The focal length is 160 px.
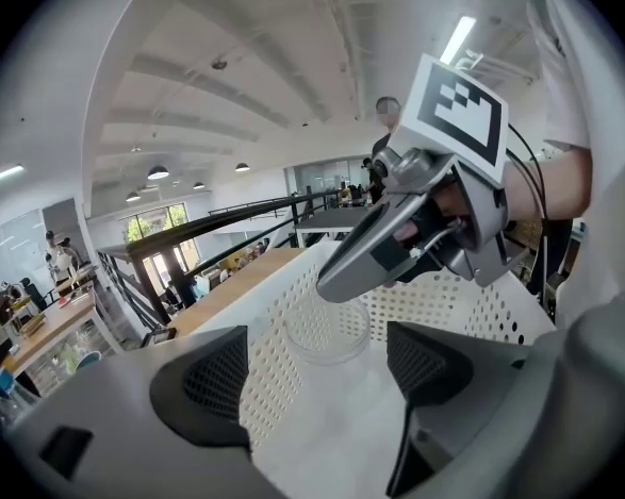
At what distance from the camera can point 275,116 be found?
12.889ft

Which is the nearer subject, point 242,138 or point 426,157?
point 426,157

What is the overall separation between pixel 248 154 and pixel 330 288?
6.881m

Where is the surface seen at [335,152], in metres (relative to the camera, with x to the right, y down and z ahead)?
(0.777, -3.293, 4.926)

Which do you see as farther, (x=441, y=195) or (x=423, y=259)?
(x=423, y=259)

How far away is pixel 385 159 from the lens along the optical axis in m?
0.119

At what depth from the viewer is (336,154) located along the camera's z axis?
4949mm

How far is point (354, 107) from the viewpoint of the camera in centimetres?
357.1

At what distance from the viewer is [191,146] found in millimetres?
3889

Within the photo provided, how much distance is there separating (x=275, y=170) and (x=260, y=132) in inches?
59.65

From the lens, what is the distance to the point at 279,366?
18.0 cm

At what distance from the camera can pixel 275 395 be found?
0.170m

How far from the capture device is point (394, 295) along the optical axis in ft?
0.794

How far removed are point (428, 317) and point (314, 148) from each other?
19.568 ft

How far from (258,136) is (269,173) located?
1.505m

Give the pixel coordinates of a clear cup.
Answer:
(325,331)

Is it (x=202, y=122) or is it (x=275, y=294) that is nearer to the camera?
(x=275, y=294)

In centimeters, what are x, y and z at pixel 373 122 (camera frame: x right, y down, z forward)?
(197.6, -420.6, 429.1)
